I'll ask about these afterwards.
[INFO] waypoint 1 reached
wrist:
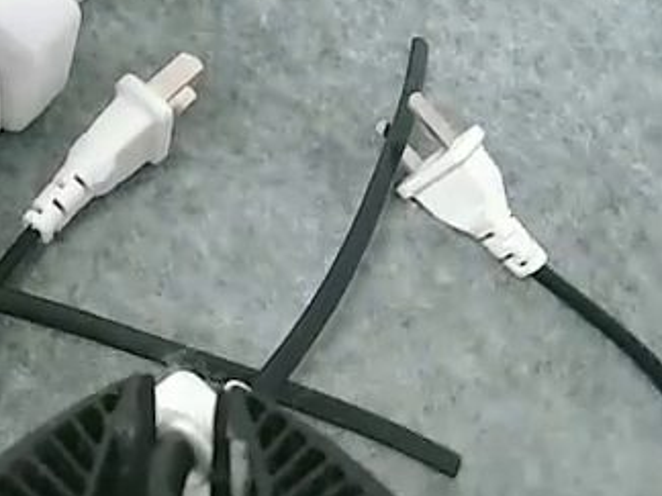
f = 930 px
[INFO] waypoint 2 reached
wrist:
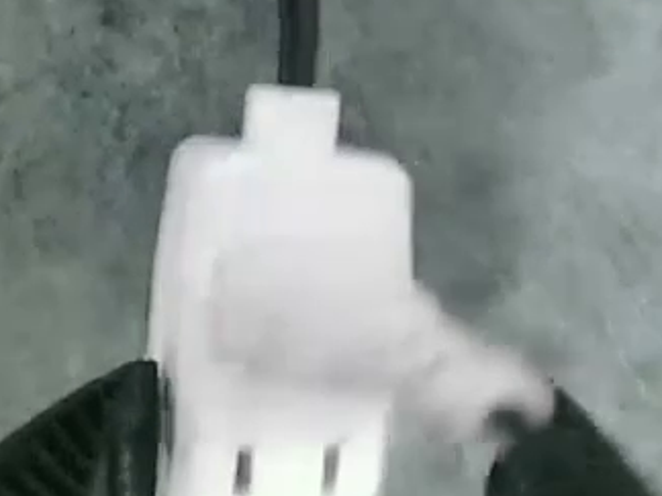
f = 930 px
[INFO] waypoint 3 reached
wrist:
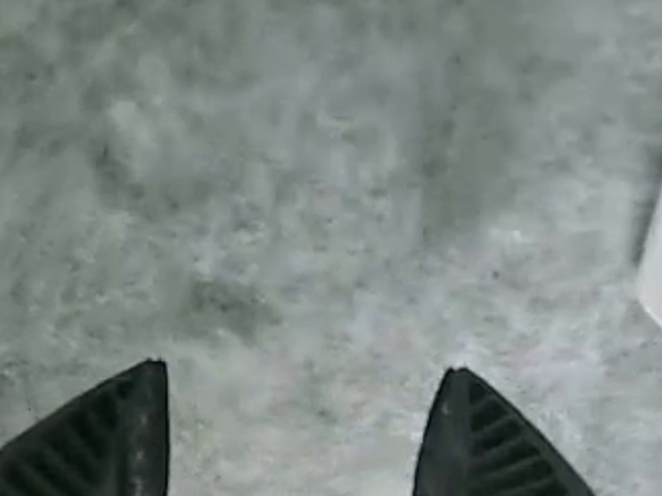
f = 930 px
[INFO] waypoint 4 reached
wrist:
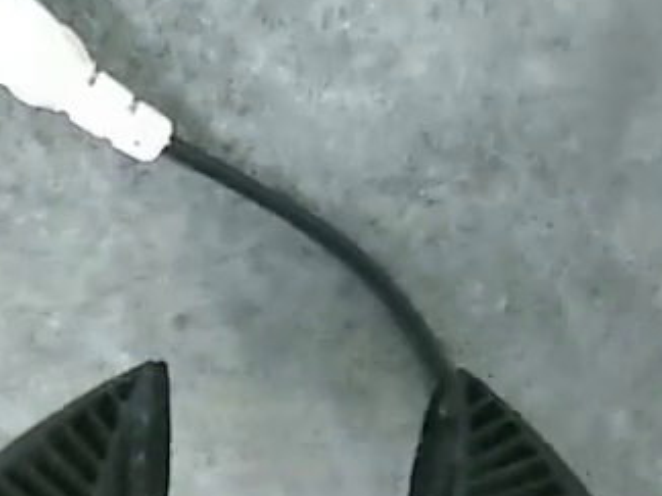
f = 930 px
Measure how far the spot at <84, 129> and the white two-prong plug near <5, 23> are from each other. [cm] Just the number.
2.2
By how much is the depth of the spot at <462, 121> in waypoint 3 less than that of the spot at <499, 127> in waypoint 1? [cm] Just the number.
15.0
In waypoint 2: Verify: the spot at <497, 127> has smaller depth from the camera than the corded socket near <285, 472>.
no
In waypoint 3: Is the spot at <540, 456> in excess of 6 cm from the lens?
yes
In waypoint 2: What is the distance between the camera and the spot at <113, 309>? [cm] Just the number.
13.8
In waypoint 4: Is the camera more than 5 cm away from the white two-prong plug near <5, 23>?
yes
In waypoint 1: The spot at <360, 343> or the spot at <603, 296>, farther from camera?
spot at <603, 296>
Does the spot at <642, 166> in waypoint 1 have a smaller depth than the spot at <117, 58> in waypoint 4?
no
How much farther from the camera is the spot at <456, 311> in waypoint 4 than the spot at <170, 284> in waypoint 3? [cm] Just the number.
2.8
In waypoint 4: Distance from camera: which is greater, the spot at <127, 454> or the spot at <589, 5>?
spot at <589, 5>
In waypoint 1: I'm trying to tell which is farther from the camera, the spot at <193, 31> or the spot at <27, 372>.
spot at <193, 31>
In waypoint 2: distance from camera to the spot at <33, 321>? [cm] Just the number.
13.7
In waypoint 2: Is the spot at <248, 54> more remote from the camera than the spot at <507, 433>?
yes
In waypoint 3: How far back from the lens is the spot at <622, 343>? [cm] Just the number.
15.4
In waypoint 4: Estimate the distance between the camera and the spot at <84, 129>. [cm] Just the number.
15.1
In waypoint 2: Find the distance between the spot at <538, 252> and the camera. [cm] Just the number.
14.8
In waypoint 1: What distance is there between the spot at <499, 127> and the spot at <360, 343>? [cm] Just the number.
9.3
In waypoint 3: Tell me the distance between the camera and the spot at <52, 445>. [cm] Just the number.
10.8
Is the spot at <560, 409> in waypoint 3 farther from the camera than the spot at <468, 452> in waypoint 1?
no
